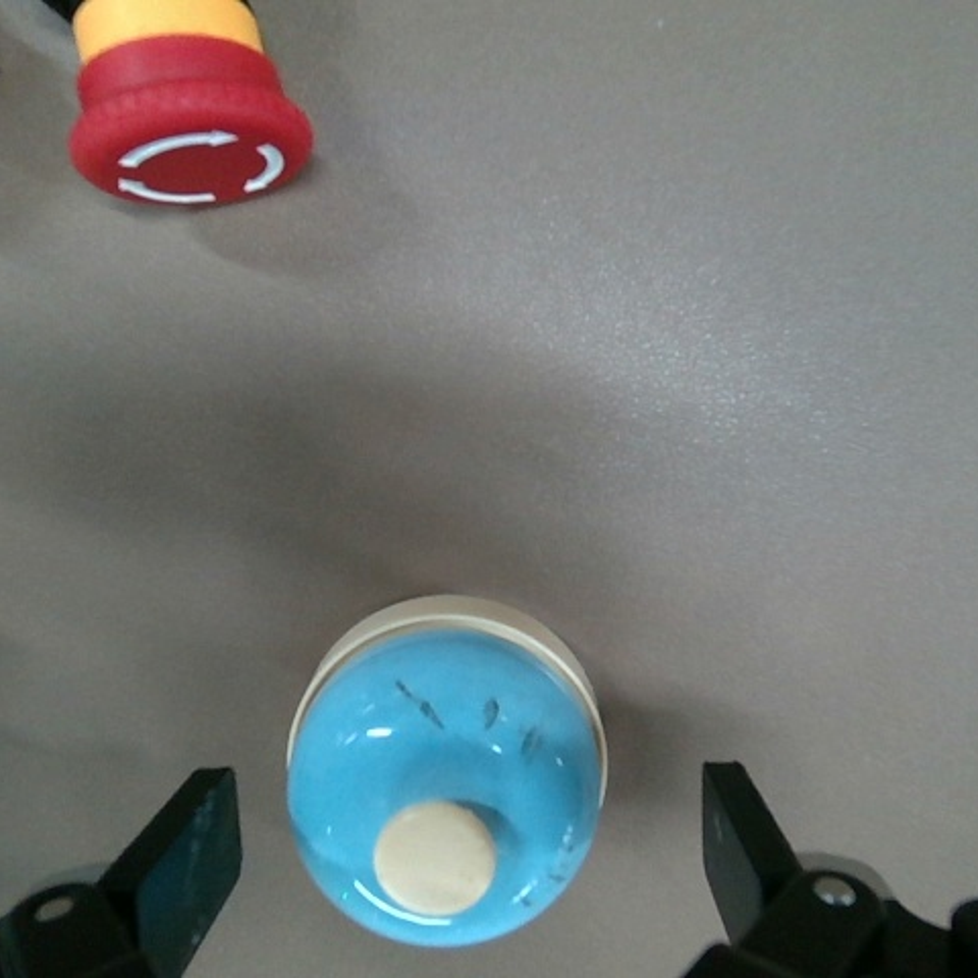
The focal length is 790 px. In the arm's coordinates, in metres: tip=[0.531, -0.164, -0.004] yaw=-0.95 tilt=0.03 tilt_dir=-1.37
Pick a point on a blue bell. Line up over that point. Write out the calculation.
Blue bell: at (447, 795)
Where the gripper would land: (470, 779)
Offset right in the picture ≈ -0.003 m
Offset up in the picture ≈ 0.015 m, after correcting for the viewing angle (in raw pixels, the point is below the landing spot)
Picture right, in the arm's axes = (cos(yaw), sin(yaw)) = (cos(-0.95), sin(-0.95)) = (0.582, -0.813)
Picture up, in the arm's axes = (-sin(yaw), cos(yaw)) = (0.813, 0.582)
Move = offset right × picture right + offset up × picture up = -0.003 × (0.582, -0.813) + 0.015 × (0.813, 0.582) = (0.010, 0.011) m
New position = tip + move = (0.531, -0.164) + (0.010, 0.011) = (0.541, -0.153) m
Distance to move = √(0.010² + 0.011²) = 0.015 m
Lined up already (within 0.02 m)? 0.015 < 0.02, so yes
